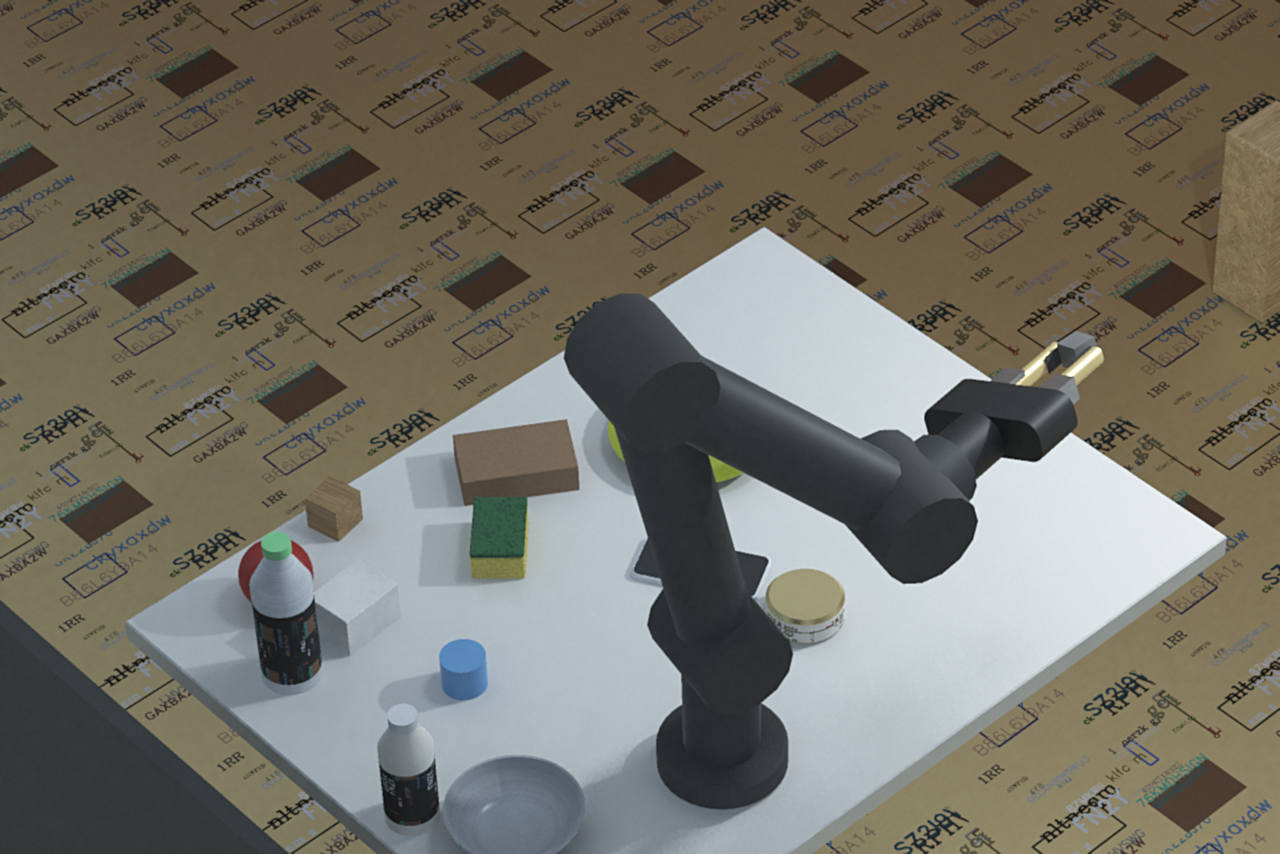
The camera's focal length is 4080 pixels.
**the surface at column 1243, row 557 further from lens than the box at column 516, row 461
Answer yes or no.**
yes

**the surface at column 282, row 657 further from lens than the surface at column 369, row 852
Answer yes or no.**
no

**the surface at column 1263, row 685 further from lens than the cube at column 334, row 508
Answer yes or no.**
yes

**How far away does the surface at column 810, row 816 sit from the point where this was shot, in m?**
around 4.15 meters

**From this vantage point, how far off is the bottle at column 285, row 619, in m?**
around 4.22 meters

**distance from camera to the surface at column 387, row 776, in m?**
around 4.09 meters

